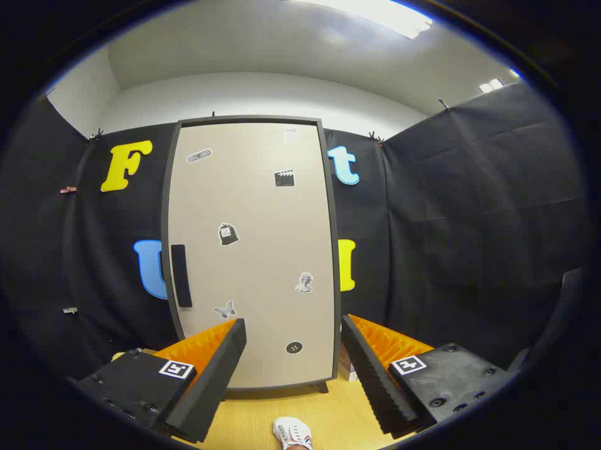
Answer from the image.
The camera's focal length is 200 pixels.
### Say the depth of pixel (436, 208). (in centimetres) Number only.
82.5

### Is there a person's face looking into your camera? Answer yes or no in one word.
No

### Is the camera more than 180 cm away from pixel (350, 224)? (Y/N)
N

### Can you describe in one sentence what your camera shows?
A wide-angle view shows my open gripper in front of a tall beige door-like panel with a dark frame and several small stickers, set against black cloth with yellow and blue letters, with a white shoe on the floor below.

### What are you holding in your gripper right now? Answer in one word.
Nothing

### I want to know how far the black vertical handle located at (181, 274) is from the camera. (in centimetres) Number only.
35.0

